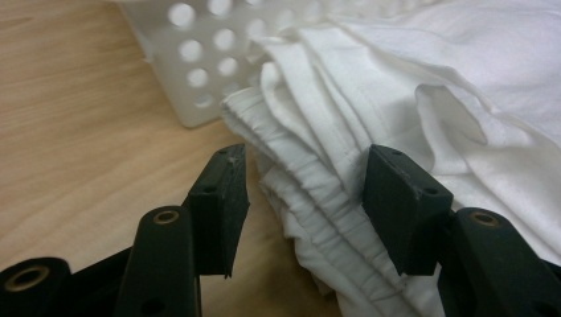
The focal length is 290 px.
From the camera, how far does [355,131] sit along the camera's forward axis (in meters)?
0.098

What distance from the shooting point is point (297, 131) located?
100 mm

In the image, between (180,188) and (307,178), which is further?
(180,188)

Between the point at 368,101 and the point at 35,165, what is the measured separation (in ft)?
0.536

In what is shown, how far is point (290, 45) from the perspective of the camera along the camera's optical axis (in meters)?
0.113

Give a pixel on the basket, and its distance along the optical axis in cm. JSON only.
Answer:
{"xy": [199, 73], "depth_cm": 12.7}

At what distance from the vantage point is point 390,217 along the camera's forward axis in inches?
3.23

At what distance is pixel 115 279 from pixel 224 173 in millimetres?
36

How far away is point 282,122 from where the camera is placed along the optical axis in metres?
0.102

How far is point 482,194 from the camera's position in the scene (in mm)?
88

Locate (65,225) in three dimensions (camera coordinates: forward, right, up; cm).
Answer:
(13.0, -9.8, -3.1)

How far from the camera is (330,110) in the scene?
102mm

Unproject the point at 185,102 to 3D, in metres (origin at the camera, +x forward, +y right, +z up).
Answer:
(0.138, -0.045, 0.027)

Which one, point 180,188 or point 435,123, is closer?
point 435,123

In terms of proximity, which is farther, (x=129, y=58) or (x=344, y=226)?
(x=129, y=58)

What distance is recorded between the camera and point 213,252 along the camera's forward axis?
0.075 m

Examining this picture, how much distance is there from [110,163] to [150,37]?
7.5 centimetres

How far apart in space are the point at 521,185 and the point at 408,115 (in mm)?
40
